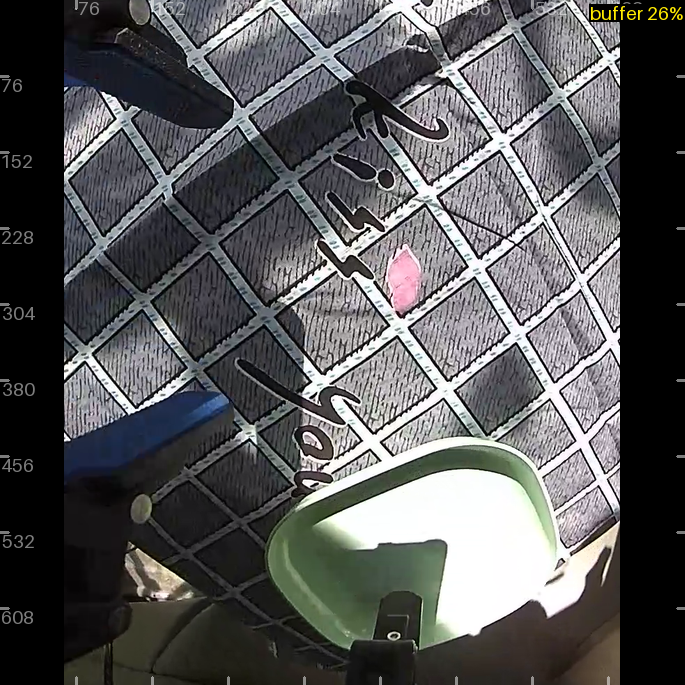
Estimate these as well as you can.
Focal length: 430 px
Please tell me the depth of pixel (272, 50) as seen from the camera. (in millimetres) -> 186 mm.
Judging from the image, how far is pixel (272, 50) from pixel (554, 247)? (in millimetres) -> Approximately 195 mm.
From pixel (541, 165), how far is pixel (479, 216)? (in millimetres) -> I'd say 50 mm.
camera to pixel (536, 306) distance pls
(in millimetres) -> The depth is 234 mm.
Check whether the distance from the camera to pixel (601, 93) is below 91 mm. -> no
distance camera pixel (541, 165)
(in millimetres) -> Close to 211 mm.
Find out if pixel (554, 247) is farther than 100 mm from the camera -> yes
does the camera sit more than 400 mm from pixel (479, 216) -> no
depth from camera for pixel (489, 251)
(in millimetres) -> I'd say 225 mm.
